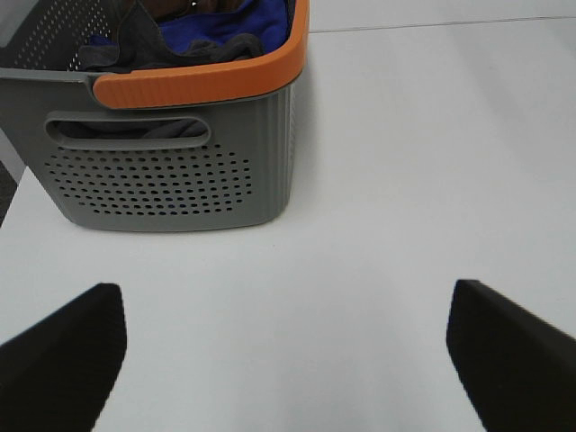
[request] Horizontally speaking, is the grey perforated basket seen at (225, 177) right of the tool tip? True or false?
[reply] false
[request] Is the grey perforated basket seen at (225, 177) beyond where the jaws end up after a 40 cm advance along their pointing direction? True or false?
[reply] false
